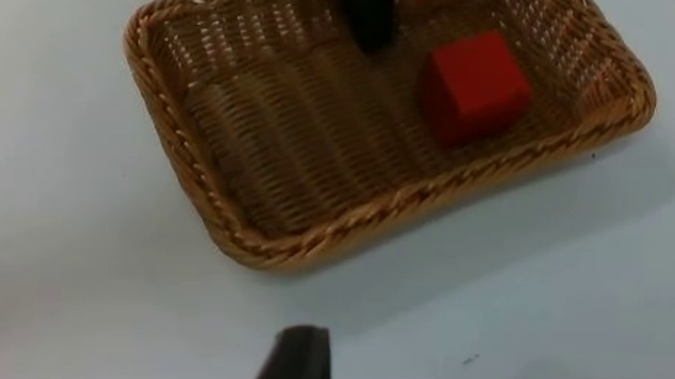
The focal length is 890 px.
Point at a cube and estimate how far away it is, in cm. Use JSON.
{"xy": [474, 88], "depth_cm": 53.8}
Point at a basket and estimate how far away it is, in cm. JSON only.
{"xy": [254, 236], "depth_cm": 47.2}
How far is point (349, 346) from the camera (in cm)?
50.5
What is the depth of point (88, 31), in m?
0.610
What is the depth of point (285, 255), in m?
0.470
